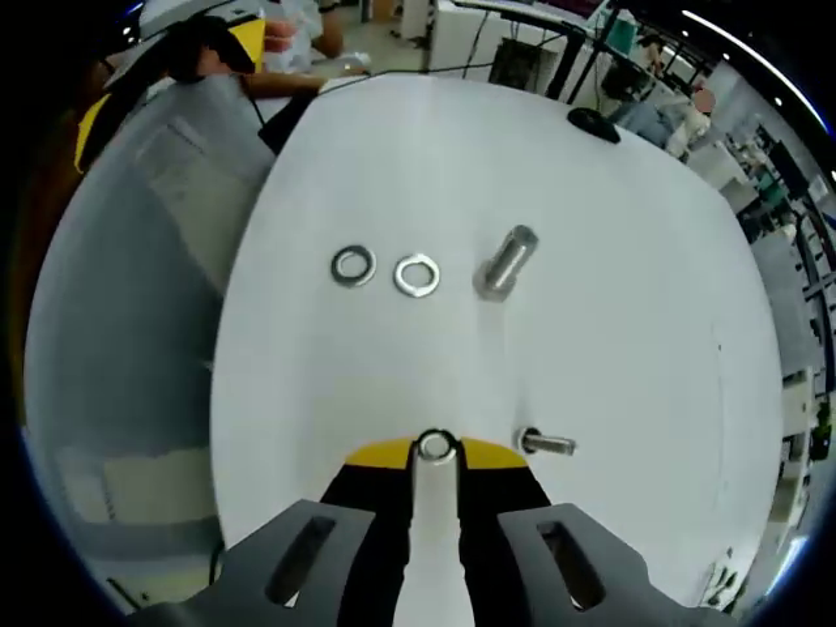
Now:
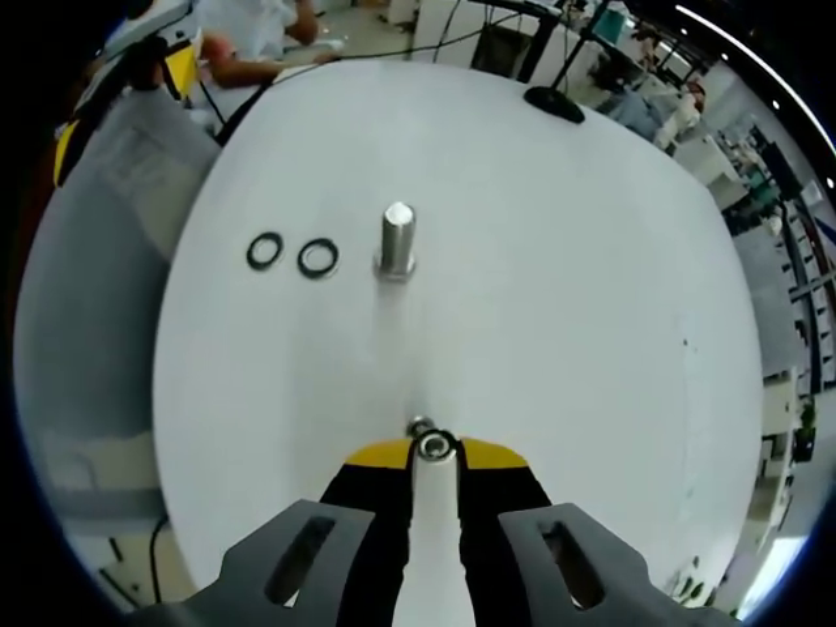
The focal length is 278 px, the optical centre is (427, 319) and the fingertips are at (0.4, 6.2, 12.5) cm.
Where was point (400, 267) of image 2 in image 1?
[494, 282]
